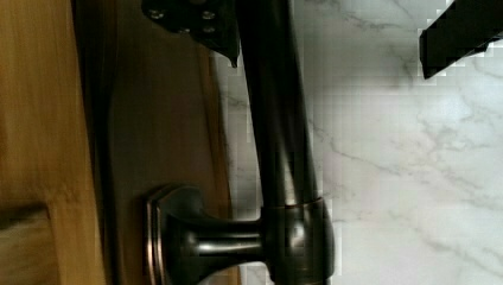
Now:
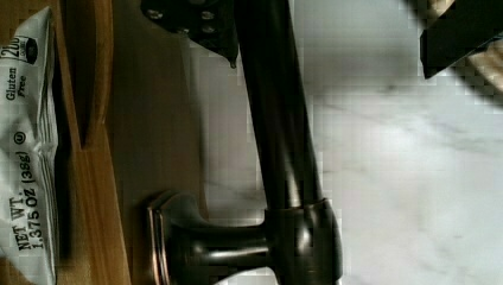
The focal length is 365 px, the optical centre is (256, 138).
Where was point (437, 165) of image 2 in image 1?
out of view
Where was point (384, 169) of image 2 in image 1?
out of view
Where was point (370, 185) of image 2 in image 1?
out of view
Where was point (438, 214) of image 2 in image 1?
out of view
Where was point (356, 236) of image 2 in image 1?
out of view
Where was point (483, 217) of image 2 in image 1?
out of view
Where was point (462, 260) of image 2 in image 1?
out of view
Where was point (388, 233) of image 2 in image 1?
out of view
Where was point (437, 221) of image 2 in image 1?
out of view
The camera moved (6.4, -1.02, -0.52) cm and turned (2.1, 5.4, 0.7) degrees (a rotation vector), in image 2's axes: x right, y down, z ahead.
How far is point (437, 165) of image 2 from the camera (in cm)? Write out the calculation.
In image 1: out of view, so can't triangulate
Depth by eye ≈ 20.5 cm
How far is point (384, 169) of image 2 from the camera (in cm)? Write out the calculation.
In image 1: out of view, so can't triangulate
Depth by eye ≈ 20.8 cm
